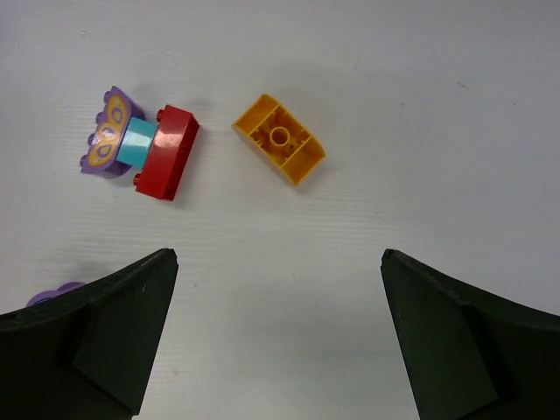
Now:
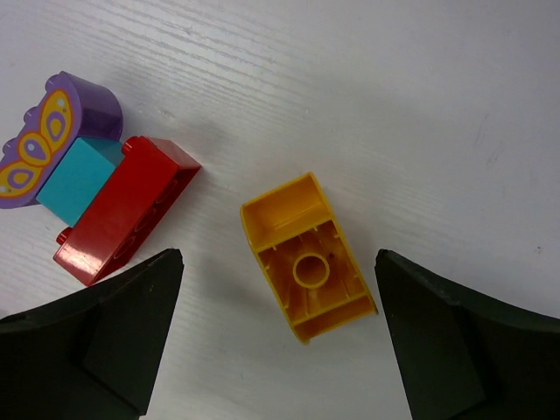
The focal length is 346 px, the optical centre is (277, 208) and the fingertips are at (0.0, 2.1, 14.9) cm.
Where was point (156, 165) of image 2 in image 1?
[178, 120]
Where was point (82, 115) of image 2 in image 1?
[131, 104]
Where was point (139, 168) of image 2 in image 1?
[170, 122]
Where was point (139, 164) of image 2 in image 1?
[170, 120]
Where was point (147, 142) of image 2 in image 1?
[170, 107]
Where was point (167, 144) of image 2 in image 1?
[181, 109]
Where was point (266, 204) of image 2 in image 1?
[246, 118]
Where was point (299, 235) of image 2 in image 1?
[267, 119]
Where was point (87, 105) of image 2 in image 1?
[131, 100]
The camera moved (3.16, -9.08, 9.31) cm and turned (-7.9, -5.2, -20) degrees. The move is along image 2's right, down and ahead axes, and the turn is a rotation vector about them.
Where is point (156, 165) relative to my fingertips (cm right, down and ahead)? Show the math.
Match in image 1: (178, 120)
Lens distortion: small
Corrected for the turn = (178, 120) rotated by (7.9, 5.2, 20) degrees = (252, 45)
Shift in y = 45 - 165 = -120 px
Pixels from centre = 45 - 208 = -163 px
Depth = (focal length * move down - pixels from centre * move ahead) / shift = (346 * (-9.08) - (-163) * 9.31) / (-120) = (-3141.68 - (-1517.53)) / (-120) = -1624.15 / (-120) = 13.5 cm
Right of the camera = (x - centre x) * depth / focal length = (156 - 277) * 13.5 / 346 = -4.7 cm
Down from the camera = (y - centre y) * depth / focal length = (165 - 208) * 13.5 / 346 = -1.7 cm
From the fingertips = (right, down, depth) - fingertips = (-4.7, -1.7, 13.5) - (0.0, 2.1, 14.9) = (-4.7, -3.8, -1.4) cm
If I closed now, would that point be between the fingertips? no
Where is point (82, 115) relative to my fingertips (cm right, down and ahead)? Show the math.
Match in image 1: (131, 104)
Lens distortion: small
Corrected for the turn = (131, 104) rotated by (7.9, 5.2, 20) degrees = (212, 13)
Shift in x = 212 - 82 = 130 px
Pixels from centre = 212 - 277 = -65 px
Depth = (focal length * move right - pixels from centre * move ahead) / shift = (346 * 3.16 - (-65) * 9.31) / 130 = (1093.36 - (-605.15)) / 130 = 1698.51 / 130 = 13.1 cm
Right of the camera = (x - centre x) * depth / focal length = (82 - 277) * 13.1 / 346 = -7.4 cm
Down from the camera = (y - centre y) * depth / focal length = (115 - 208) * 13.1 / 346 = -3.5 cm
From the fingertips = (right, down, depth) - fingertips = (-7.4, -3.5, 13.1) - (0.0, 2.1, 14.9) = (-7.4, -5.6, -1.8) cm
If I closed now, would that point be between the fingertips? no
